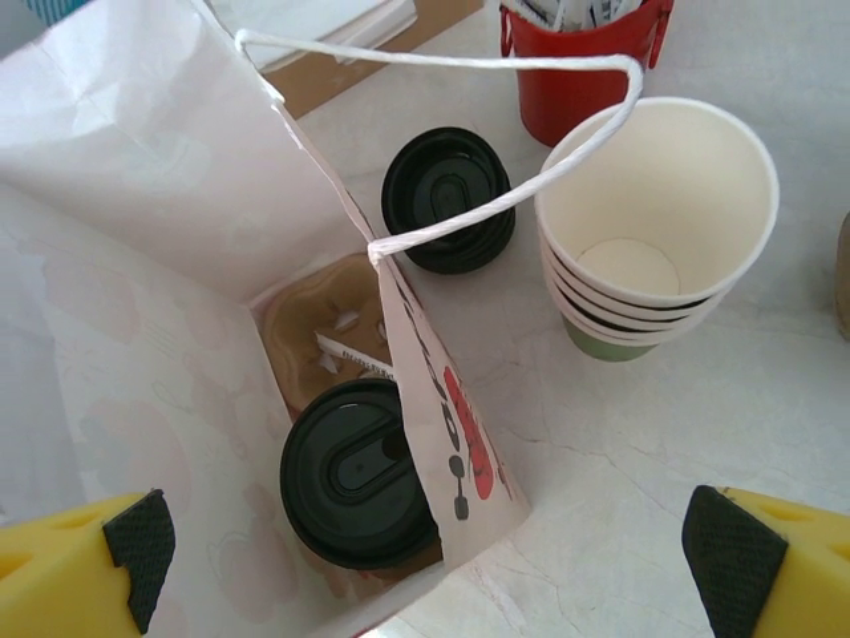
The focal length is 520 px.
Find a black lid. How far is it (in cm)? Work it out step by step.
Position in the image: (355, 505)
Edge pixels: (325, 392), (374, 568)
Span in pixels = √((374 − 325)² + (568 − 392)²) = 183 px
Actual span ≈ 8.4 cm
Distance = focal length × actual span / span in pixels = 520 × 8.4 / 183 = 23.9 cm
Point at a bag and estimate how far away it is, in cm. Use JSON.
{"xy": [166, 196], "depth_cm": 25.1}
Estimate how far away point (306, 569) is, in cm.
27.3
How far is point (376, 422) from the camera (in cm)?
24.6
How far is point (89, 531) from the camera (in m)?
0.074
